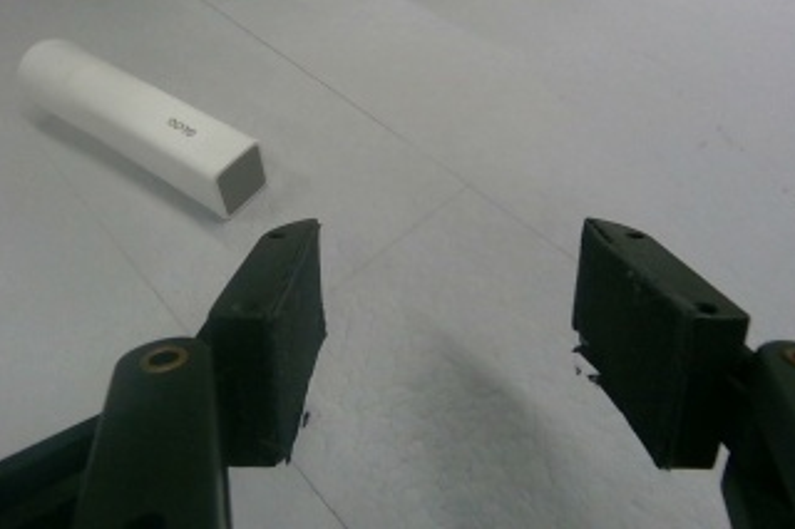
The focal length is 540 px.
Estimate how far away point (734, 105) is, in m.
0.203
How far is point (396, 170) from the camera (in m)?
0.177
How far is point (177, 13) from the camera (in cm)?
23.4
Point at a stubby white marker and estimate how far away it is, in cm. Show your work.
Location: (172, 137)
Edge pixels: (122, 155), (161, 92)
Size in pixels = sqrt((161 - 122)^2 + (155 - 92)^2) = 74 px
Physical size: about 2.3 cm
Distance = focal length * physical size / size in pixels = 540 * 2.3 / 74 = 16.8 cm
